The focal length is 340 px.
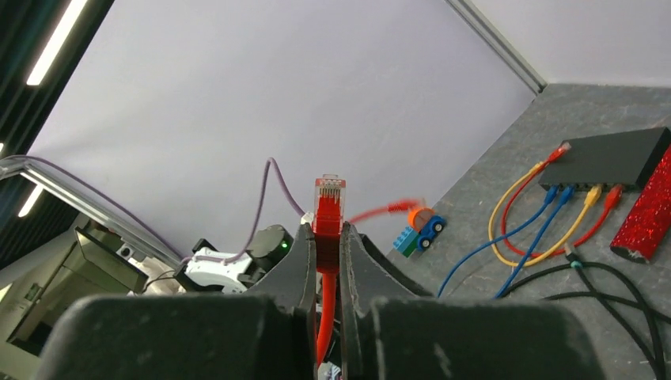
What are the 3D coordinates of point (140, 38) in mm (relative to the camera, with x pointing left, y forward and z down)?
(468, 819, -370)

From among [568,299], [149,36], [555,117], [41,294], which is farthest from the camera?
[41,294]

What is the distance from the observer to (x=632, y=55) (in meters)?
0.568

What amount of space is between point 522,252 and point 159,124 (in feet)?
2.876

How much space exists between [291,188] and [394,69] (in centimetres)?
41.7

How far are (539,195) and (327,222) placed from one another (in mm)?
625

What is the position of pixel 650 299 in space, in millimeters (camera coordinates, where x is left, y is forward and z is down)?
(-364, 390, 125)

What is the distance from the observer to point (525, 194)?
2.164 feet

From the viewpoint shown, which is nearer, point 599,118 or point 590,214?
point 590,214

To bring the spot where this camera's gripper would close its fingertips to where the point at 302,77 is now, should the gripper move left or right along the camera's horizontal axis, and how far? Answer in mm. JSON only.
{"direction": "left", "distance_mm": 78}

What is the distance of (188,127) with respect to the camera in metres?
0.890

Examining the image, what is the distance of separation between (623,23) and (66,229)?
442.8cm

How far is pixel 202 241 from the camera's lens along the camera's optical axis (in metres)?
0.717

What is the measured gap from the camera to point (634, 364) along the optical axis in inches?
14.39

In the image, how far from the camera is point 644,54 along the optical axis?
0.549m

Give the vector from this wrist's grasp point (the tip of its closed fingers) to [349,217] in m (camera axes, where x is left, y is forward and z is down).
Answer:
(-0.046, 0.842, 0.058)

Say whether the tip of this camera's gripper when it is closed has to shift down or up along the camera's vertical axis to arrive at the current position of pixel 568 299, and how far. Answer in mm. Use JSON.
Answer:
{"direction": "down", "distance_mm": 131}

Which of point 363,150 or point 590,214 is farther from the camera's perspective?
point 363,150

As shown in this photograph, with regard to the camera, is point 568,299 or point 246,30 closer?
point 568,299

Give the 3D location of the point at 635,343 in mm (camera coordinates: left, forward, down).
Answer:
(-334, 376, 169)

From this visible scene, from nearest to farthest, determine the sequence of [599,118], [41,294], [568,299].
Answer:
[568,299], [599,118], [41,294]

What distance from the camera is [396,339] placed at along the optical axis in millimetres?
31

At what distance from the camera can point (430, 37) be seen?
849 millimetres

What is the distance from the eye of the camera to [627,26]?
53.0cm

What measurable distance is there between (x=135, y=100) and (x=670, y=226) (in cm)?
105.6

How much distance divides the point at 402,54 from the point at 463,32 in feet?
0.522

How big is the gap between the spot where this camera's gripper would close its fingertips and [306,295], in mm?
76
